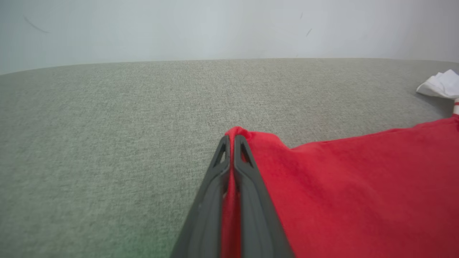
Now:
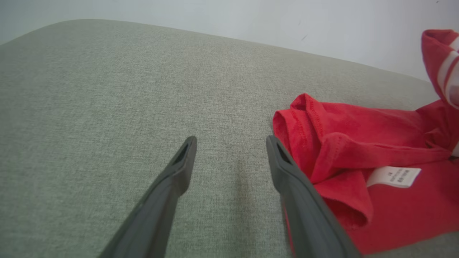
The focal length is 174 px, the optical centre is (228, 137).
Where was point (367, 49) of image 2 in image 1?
[382, 38]
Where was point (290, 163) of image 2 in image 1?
on the gripper
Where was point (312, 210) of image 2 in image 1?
on the gripper
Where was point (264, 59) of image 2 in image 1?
[293, 115]
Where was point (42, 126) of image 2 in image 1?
out of view
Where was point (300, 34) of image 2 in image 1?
[302, 33]
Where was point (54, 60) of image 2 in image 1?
out of view
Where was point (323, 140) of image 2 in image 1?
moved
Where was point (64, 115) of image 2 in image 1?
out of view
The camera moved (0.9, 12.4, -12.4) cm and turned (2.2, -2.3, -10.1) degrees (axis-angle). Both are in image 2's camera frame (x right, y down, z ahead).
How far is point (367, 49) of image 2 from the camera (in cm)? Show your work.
In image 1: (382, 38)
Lens distortion: too large to triangulate
Depth ≈ 56.8 cm
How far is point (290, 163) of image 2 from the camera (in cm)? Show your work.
In image 1: it moves with the camera, so can't triangulate
Depth ≈ 8.3 cm
